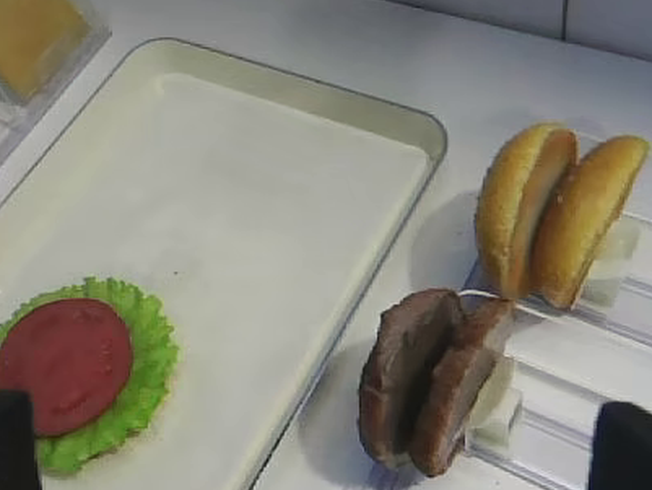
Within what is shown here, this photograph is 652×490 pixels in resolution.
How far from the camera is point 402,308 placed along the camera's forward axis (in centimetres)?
35.4

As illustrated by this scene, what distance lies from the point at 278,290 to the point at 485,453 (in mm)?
156

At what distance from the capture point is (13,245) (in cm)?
53.1

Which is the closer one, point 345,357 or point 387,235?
point 345,357

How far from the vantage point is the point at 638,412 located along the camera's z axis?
0.375ft

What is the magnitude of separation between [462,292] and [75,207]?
0.271 meters

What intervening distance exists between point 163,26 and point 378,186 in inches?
9.65

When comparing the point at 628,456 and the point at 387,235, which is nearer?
the point at 628,456

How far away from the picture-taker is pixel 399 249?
0.487m

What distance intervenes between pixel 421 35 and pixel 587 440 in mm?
316

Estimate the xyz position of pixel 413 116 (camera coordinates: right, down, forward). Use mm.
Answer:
(57, -83, 516)

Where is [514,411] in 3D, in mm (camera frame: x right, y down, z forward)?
(91, 80, 382)

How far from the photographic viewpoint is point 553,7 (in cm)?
54.3

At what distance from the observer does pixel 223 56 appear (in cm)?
57.7

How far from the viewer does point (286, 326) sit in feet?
1.538

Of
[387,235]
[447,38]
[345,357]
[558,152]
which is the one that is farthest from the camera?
[447,38]

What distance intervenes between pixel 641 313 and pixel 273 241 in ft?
0.724

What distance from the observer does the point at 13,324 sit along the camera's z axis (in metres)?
0.464

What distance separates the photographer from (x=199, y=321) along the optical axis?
18.88 inches

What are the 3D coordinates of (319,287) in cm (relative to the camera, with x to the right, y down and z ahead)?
(-0.4, 2.6, 48.0)

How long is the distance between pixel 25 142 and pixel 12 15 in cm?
9.0

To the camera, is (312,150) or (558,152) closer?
(558,152)

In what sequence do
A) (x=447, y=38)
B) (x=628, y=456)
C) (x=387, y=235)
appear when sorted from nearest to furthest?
(x=628, y=456)
(x=387, y=235)
(x=447, y=38)
